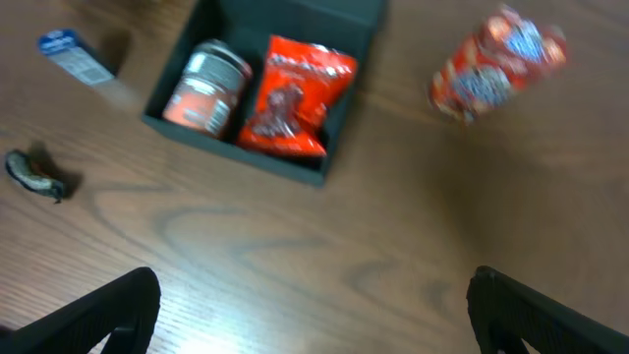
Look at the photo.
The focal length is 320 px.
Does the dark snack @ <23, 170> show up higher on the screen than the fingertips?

Yep

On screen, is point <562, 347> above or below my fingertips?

Below

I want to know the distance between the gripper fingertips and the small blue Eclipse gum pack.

Approximately 388 mm

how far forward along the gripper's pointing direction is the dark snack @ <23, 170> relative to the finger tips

Approximately 248 mm

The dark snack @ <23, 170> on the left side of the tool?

Yep

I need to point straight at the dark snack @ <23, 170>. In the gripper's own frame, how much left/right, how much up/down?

Left 323 mm and down 70 mm

